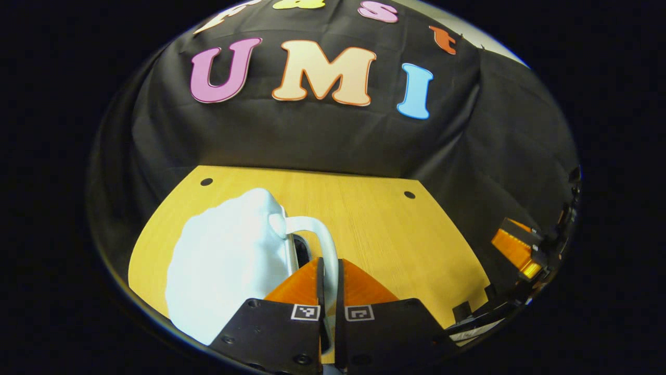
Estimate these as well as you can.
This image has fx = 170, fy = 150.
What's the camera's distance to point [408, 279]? 329 mm
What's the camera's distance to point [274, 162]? 644 mm
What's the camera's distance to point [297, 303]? 72 mm
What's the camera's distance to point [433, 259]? 389 mm
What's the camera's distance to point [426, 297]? 282 mm
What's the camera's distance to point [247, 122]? 503 mm
